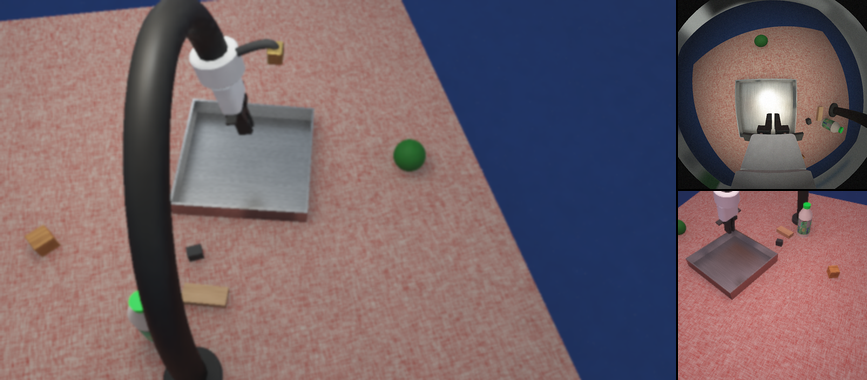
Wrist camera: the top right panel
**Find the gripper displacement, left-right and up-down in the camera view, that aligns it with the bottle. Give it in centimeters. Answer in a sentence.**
You'd go 28.6 centimetres right and 11.0 centimetres down.

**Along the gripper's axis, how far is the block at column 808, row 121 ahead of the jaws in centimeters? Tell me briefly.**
11.0 centimetres in the pointing direction.

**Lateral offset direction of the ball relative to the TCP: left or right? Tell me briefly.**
Left for the ball.

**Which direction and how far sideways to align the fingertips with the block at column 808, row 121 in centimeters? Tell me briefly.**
Close to 16.8 centimetres right.

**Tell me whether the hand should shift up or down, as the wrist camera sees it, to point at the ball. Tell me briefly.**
Up, in the image.

